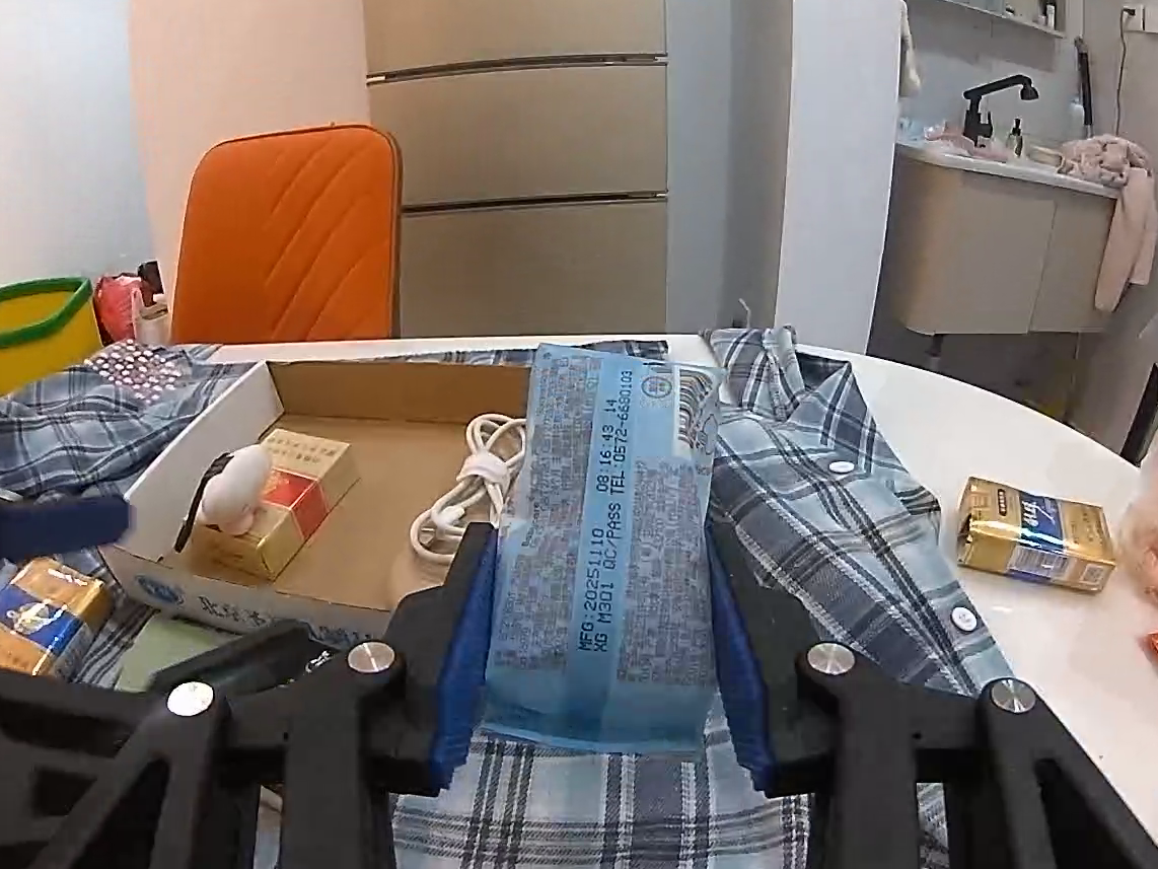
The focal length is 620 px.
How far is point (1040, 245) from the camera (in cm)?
120.1
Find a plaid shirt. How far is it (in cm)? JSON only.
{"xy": [814, 476], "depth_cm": 28.5}
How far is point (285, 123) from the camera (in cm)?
139.9
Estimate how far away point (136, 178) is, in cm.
248.7
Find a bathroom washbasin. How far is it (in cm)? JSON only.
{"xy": [997, 242], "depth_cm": 119.9}
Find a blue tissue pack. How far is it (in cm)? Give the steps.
Position in the image: (611, 557)
Endpoints: (501, 540), (704, 561)
Size in the image = sqrt((704 - 501)^2 + (561 - 540)^2) = 204 px
True size ≈ 3.5 cm
Distance from the camera = focal length * true size / size in the image = 620 * 3.5 / 204 = 10.6 cm
